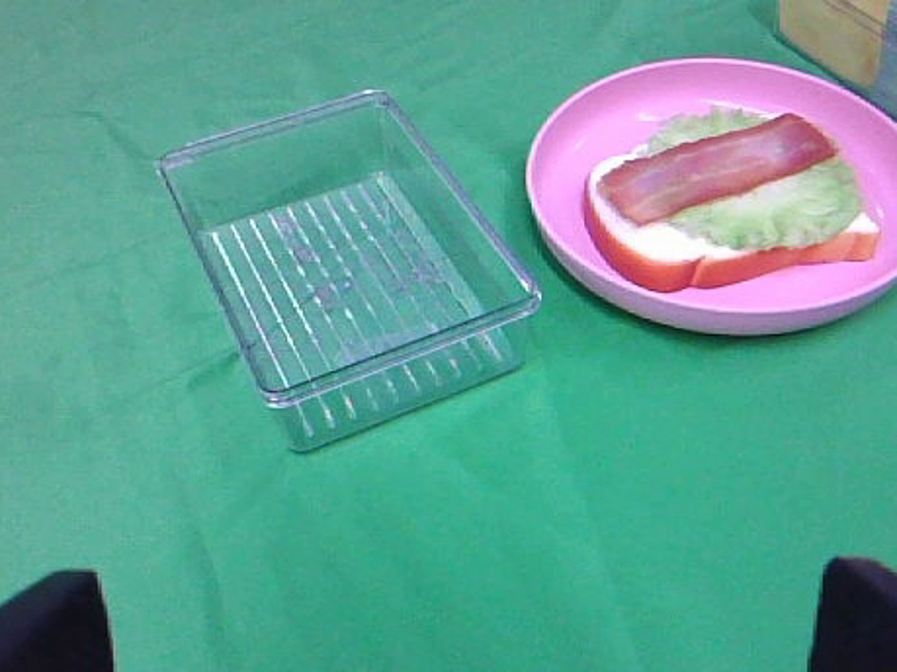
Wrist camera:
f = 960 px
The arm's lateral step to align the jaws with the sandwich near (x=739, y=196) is 15 cm to the right.
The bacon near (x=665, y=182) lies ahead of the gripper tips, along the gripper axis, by 41 cm.
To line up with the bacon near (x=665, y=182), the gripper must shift right.
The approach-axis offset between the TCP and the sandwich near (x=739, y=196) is 40 cm.
